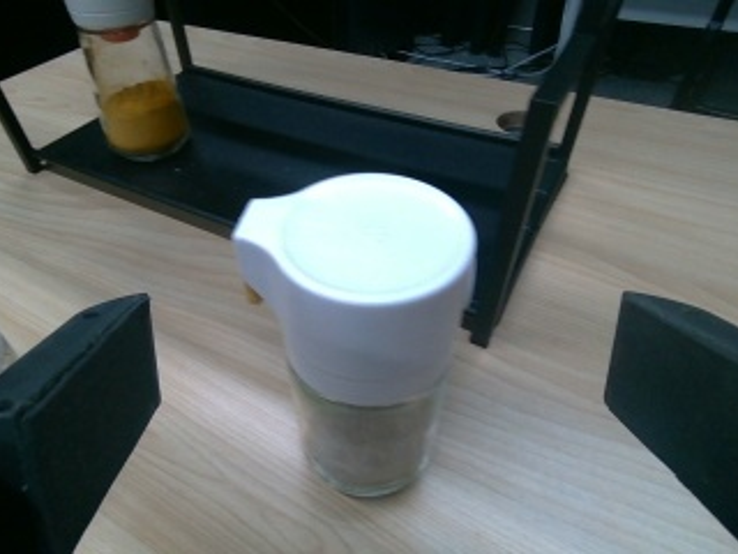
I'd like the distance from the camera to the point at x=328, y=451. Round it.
Roughly 19 cm
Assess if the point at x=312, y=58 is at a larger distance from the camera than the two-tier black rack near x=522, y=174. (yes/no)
Yes
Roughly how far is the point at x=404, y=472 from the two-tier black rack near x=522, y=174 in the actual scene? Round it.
Roughly 13 cm
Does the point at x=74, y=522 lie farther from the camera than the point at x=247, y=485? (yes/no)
No
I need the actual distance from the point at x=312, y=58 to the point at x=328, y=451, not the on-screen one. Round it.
Roughly 51 cm
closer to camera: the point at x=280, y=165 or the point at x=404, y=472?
The point at x=404, y=472
